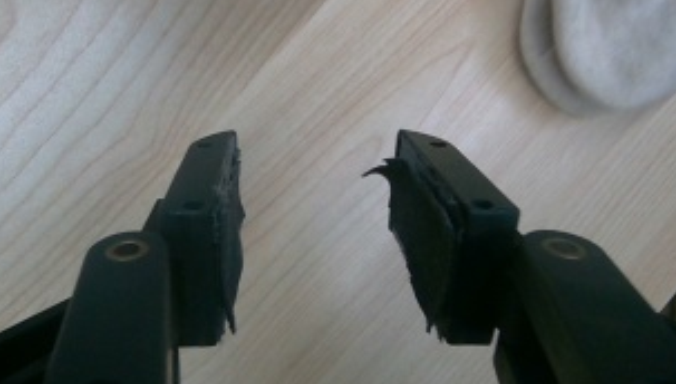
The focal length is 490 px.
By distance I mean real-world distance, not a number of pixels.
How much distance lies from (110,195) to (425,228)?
0.384 feet

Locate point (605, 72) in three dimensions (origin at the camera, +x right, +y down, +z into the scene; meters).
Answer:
(0.102, -0.046, 0.196)

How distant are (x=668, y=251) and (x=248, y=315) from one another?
0.537 ft

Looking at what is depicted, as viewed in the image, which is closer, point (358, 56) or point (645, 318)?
point (645, 318)

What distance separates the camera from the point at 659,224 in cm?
20.2

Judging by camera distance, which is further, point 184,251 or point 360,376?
point 360,376

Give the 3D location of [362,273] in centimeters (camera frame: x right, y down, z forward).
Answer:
(0.8, 3.0, 18.0)

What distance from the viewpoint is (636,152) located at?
0.653 ft

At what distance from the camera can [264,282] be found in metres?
0.17

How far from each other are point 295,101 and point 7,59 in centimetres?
10.0

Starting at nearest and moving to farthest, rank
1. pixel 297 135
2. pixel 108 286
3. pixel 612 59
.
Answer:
1. pixel 108 286
2. pixel 297 135
3. pixel 612 59

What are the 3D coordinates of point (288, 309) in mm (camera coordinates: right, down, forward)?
(-18, 42, 175)

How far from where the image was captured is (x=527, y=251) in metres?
0.08

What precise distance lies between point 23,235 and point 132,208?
3.8cm

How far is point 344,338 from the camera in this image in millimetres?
179

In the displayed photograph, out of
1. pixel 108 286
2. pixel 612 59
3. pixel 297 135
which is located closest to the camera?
pixel 108 286

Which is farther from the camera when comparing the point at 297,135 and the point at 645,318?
the point at 297,135

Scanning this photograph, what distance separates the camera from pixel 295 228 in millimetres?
174

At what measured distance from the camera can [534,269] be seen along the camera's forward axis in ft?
0.24

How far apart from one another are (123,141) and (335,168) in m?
0.07

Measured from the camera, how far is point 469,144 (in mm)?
186

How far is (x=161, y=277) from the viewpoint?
0.07 meters

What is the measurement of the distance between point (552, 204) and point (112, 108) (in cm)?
16.5
